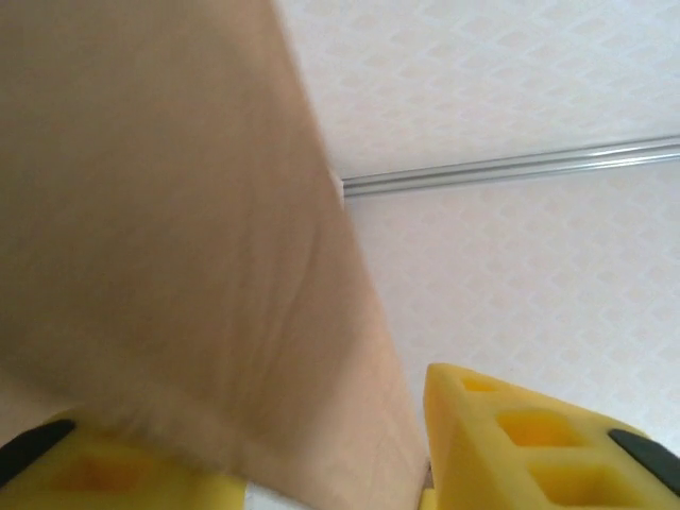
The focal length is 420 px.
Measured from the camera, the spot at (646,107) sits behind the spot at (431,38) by 15.3 centimetres.
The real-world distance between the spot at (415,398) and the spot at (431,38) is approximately 60.1 centimetres.
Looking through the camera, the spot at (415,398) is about 76.9 centimetres away.
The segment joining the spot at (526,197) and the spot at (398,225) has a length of 24.1 centimetres.
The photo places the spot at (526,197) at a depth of 76.6 centimetres.
